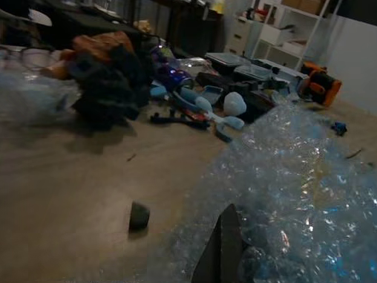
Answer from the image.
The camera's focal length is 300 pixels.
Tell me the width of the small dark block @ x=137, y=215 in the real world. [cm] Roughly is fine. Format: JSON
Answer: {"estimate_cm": 2}
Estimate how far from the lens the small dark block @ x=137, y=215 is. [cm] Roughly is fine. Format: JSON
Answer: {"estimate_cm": 29}
